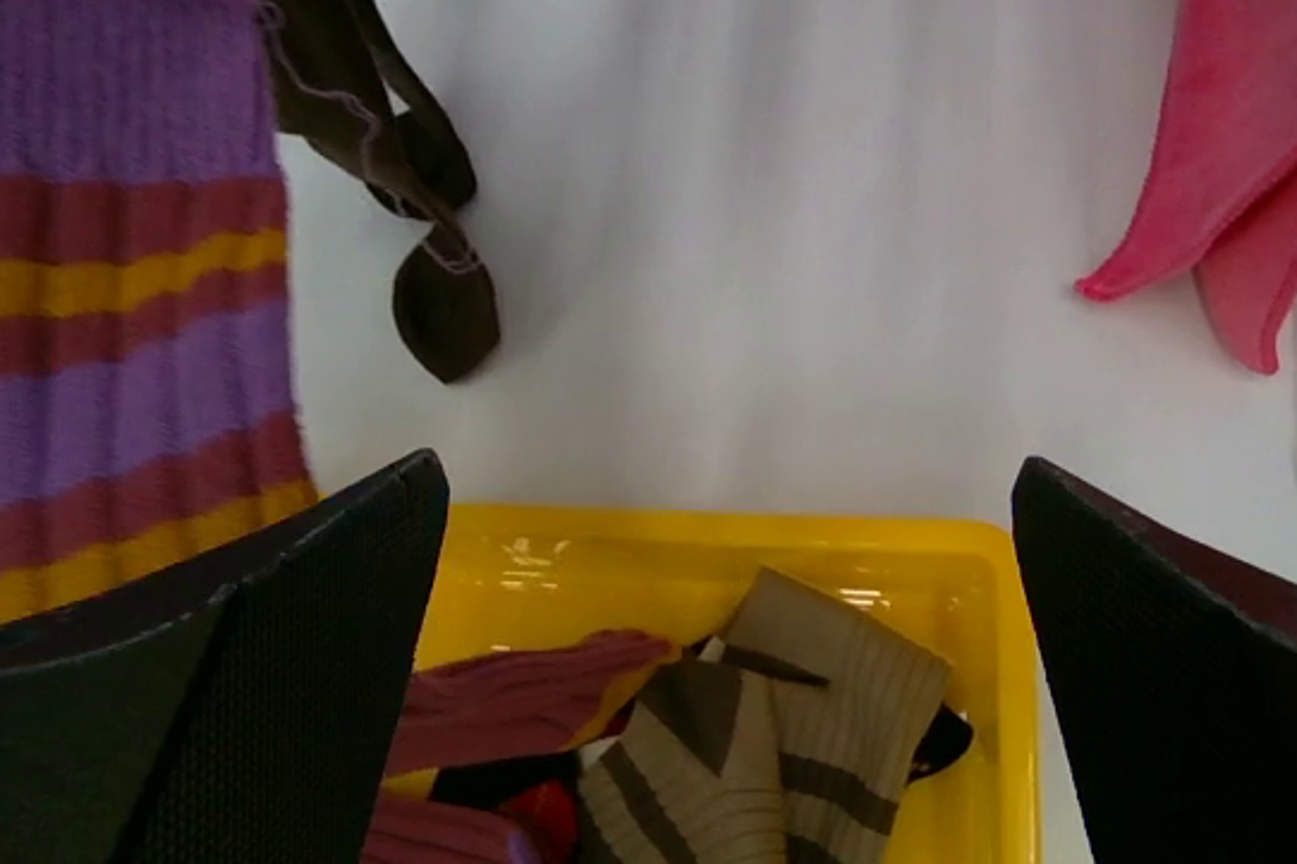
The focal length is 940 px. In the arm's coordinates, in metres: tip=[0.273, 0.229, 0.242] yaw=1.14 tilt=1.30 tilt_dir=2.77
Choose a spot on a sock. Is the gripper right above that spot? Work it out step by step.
Sock: pixel (135, 420)
Spot straight below the gripper: (838, 644)
Offset right in the picture: about -0.089 m
Offset up in the picture: about 0.006 m
Picture right, in the arm's axes = (cos(yaw), sin(yaw)) = (cos(1.14), sin(1.14)) = (0.418, 0.909)
Picture up, in the arm's axes = (-sin(yaw), cos(yaw)) = (-0.909, 0.418)
Move = offset right * picture right + offset up * picture up = -0.089 * (0.418, 0.909) + 0.006 * (-0.909, 0.418) = (-0.043, -0.078) m
Target = tip + move = (0.273, 0.229) + (-0.043, -0.078) = (0.230, 0.151) m
Distance to move = sqrt((-0.043)^2 + (-0.078)^2) = 0.089 m
Lined up (within 0.02 m)? 0.089 >= 0.02, so no
